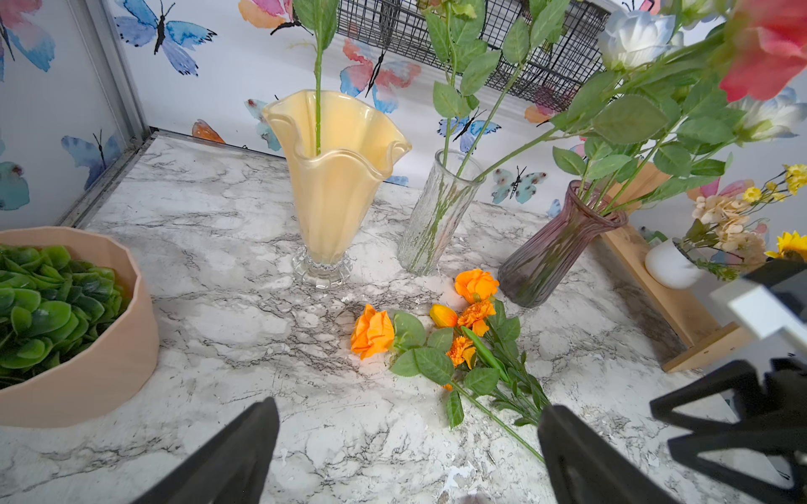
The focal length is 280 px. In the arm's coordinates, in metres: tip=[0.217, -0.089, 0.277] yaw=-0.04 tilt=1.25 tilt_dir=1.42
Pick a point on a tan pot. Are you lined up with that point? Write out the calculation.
Tan pot: pixel (88, 385)
Where the gripper would land if it went straight down: (321, 502)
Gap right in the picture ≈ -0.200 m
Gap up in the picture ≈ 0.057 m
Picture right, in the arm's axes = (cos(yaw), sin(yaw)) = (cos(-0.04), sin(-0.04)) = (0.999, -0.040)
Picture up, in the arm's axes = (-sin(yaw), cos(yaw)) = (0.040, 0.999)
Move = gap right × picture right + gap up × picture up = -0.200 × (0.999, -0.040) + 0.057 × (0.040, 0.999) = (-0.198, 0.065) m
New position = tip + move = (0.217, -0.089) + (-0.198, 0.065) = (0.019, -0.024) m
Distance to move = √((-0.198)² + 0.065²) = 0.208 m
Lined up (within 0.02 m)? 0.208 ≥ 0.02, so no
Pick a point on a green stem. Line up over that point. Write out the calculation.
Green stem: pixel (458, 387)
Where the gripper would land if it went straight down: (321, 502)
Gap right in the picture ≈ 0.154 m
Gap up in the picture ≈ 0.113 m
Picture right, in the arm's axes = (cos(yaw), sin(yaw)) = (cos(-0.04), sin(-0.04)) = (0.999, -0.040)
Picture up, in the arm's axes = (-sin(yaw), cos(yaw)) = (0.040, 0.999)
Move = gap right × picture right + gap up × picture up = 0.154 × (0.999, -0.040) + 0.113 × (0.040, 0.999) = (0.158, 0.107) m
New position = tip + move = (0.217, -0.089) + (0.158, 0.107) = (0.375, 0.018) m
Distance to move = √(0.158² + 0.107²) = 0.191 m
Already lined up (within 0.02 m)? 0.191 ≥ 0.02, so no
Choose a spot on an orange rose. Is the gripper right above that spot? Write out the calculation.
Orange rose: pixel (374, 333)
Where the gripper would land if it went straight down: (321, 502)
Gap right in the picture ≈ 0.030 m
Gap up in the picture ≈ 0.151 m
Picture right, in the arm's axes = (cos(yaw), sin(yaw)) = (cos(-0.04), sin(-0.04)) = (0.999, -0.040)
Picture up, in the arm's axes = (-sin(yaw), cos(yaw)) = (0.040, 0.999)
Move = gap right × picture right + gap up × picture up = 0.030 × (0.999, -0.040) + 0.151 × (0.040, 0.999) = (0.036, 0.150) m
New position = tip + move = (0.217, -0.089) + (0.036, 0.150) = (0.253, 0.061) m
Distance to move = √(0.036² + 0.150²) = 0.154 m
Lined up (within 0.02 m)? 0.154 ≥ 0.02, so no
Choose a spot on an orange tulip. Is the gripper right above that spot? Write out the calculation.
Orange tulip: pixel (444, 316)
Where the gripper would land if it went straight down: (321, 502)
Gap right in the picture ≈ 0.136 m
Gap up in the picture ≈ 0.205 m
Picture right, in the arm's axes = (cos(yaw), sin(yaw)) = (cos(-0.04), sin(-0.04)) = (0.999, -0.040)
Picture up, in the arm's axes = (-sin(yaw), cos(yaw)) = (0.040, 0.999)
Move = gap right × picture right + gap up × picture up = 0.136 × (0.999, -0.040) + 0.205 × (0.040, 0.999) = (0.144, 0.199) m
New position = tip + move = (0.217, -0.089) + (0.144, 0.199) = (0.361, 0.110) m
Distance to move = √(0.144² + 0.199²) = 0.246 m
Lined up (within 0.02 m)? 0.246 ≥ 0.02, so no
